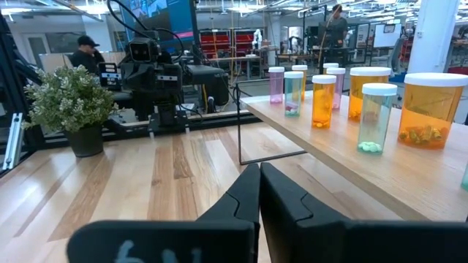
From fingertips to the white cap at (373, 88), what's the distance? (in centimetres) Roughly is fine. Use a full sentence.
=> From the end effector fingertips to the white cap at (373, 88) it is 16 cm.
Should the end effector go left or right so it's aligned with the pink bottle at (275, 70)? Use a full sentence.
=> The pink bottle at (275, 70) is positioned to the gripper's right.
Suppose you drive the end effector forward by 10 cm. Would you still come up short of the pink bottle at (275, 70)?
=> Yes.
